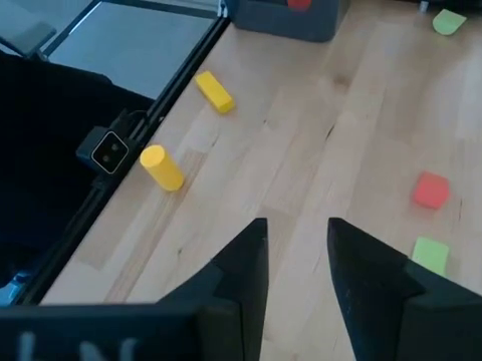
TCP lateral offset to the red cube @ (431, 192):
right by 16.0 cm
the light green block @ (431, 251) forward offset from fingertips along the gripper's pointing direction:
18.4 cm
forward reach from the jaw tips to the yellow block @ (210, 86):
39.2 cm
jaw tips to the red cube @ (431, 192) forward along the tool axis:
22.6 cm
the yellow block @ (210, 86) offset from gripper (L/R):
left by 10.3 cm
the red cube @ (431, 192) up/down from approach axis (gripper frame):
down by 7.9 cm
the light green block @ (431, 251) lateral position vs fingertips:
right by 14.9 cm
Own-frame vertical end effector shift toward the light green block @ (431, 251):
down
